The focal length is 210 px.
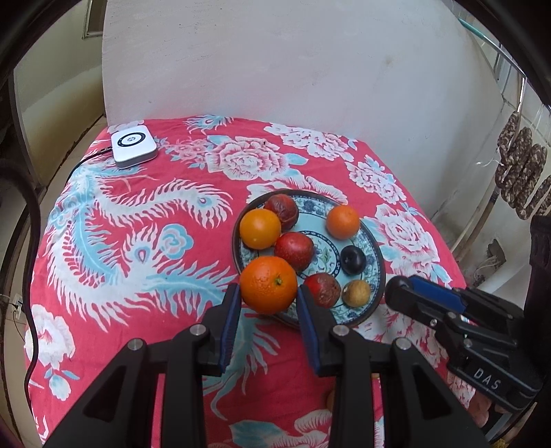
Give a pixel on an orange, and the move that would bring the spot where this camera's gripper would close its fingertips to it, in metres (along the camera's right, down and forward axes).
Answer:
[268,284], offset (0.001, -0.009, -0.022)

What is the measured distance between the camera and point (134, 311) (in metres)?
0.126

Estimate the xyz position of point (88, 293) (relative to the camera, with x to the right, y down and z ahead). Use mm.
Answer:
(-144, 46, 121)

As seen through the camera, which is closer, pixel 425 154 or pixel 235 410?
pixel 235 410

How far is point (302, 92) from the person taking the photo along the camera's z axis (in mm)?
322

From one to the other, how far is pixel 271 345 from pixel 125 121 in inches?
15.74

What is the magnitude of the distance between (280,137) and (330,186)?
12.9cm

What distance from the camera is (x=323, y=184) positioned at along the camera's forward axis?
272mm

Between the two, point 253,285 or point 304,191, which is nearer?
point 253,285

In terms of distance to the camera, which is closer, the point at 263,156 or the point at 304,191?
the point at 304,191

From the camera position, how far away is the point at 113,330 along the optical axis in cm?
11.2

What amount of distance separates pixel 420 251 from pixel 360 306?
171 millimetres

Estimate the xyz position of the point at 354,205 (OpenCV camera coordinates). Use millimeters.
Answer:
(118, -40, 261)

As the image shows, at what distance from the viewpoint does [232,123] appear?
324mm

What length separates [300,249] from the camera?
15.6 centimetres

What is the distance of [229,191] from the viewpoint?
0.732ft

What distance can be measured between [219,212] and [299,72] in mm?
297

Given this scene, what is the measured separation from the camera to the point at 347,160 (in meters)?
0.347
